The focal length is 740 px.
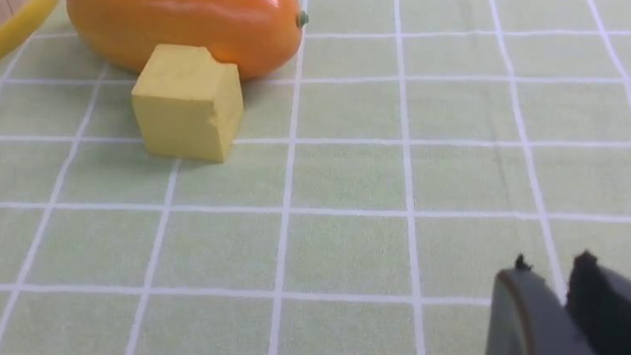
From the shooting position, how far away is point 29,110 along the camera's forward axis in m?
0.35

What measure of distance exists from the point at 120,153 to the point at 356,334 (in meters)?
0.14

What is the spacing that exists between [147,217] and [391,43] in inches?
6.19

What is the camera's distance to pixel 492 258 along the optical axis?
0.28 meters

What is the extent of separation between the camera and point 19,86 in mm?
363

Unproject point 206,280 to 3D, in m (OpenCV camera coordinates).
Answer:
(-0.041, 0.039, 0.278)

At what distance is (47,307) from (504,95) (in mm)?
217

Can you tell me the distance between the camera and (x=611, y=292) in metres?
0.10

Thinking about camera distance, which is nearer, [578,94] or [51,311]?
[51,311]

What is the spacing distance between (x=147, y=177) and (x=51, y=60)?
4.32 inches

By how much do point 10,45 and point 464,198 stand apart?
0.25m

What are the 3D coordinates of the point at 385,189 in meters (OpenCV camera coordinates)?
(0.029, 0.005, 0.308)

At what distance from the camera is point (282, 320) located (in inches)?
10.44

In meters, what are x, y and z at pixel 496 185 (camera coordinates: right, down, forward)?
(0.073, 0.003, 0.308)

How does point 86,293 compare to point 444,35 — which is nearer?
point 86,293

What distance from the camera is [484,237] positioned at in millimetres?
289

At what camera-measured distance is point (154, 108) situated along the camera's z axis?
303 mm

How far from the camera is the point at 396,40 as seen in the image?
0.38m

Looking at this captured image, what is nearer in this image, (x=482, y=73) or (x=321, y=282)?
(x=321, y=282)

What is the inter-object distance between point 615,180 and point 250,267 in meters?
0.15

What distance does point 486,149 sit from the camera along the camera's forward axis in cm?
32.3
